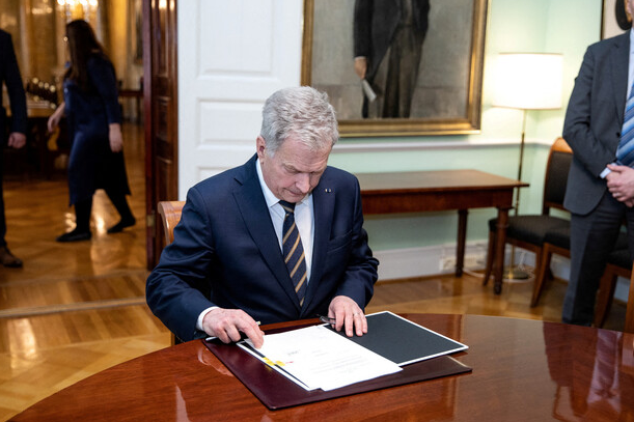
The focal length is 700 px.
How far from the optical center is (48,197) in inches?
290

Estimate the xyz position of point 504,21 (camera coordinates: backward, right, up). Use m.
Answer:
(-5.07, 1.36, 1.38)

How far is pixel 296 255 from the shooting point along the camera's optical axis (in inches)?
73.7

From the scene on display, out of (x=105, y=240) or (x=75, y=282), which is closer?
(x=75, y=282)

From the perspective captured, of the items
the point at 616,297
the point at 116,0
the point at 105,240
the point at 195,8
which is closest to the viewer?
the point at 195,8

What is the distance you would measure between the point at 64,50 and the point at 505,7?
13.4 metres

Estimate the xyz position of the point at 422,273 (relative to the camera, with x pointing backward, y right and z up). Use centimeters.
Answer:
(-513, 78, -46)

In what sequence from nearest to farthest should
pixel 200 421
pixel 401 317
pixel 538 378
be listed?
1. pixel 200 421
2. pixel 538 378
3. pixel 401 317

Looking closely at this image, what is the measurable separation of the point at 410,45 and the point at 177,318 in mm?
3519

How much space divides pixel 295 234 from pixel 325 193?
17 cm

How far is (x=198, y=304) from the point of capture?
1.65 m

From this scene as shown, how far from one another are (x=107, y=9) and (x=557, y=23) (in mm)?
13798

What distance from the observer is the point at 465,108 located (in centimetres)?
503

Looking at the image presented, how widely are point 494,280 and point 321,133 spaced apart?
337cm

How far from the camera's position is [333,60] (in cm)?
453

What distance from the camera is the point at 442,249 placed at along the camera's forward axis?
17.0ft

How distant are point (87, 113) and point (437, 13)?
274 cm

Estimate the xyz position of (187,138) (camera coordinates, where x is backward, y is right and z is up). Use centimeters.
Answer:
(-406, -76, 42)

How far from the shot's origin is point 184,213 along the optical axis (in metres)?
1.87

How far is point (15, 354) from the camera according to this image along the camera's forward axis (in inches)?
133

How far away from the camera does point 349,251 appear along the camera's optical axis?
2.01 meters

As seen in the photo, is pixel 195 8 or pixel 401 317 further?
pixel 195 8

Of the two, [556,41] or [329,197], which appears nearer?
[329,197]
